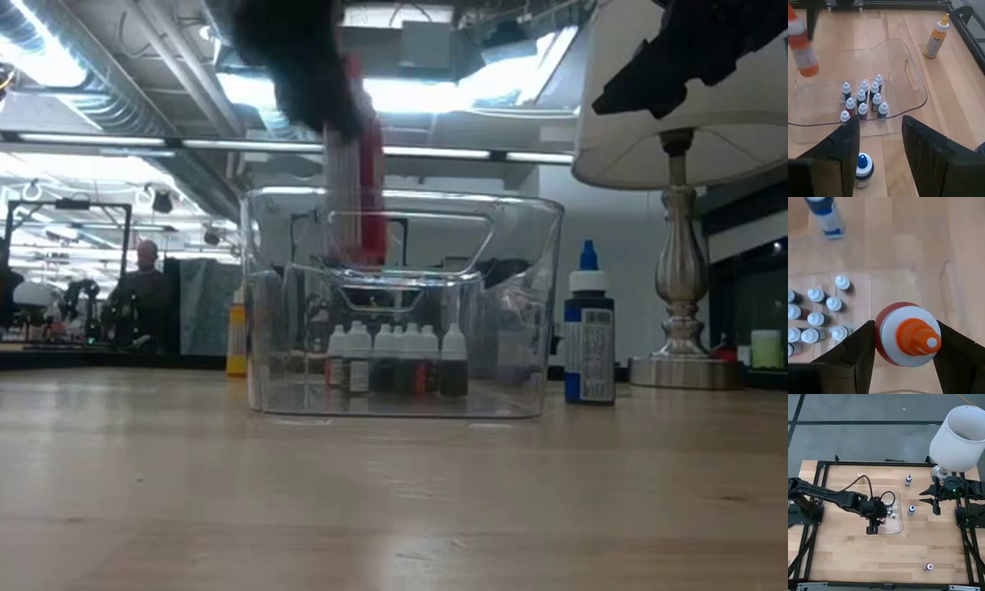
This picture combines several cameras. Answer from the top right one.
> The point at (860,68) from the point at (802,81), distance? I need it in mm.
148 mm or so.
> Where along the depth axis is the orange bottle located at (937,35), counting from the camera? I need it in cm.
Depth: 46.0 cm.
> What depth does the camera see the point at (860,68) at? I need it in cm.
That's 45.6 cm.
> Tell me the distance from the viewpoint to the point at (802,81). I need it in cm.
Roughly 40.3 cm from the viewpoint.
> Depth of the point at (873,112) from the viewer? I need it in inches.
Approximately 15.0 in.
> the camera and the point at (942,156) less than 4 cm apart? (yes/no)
no
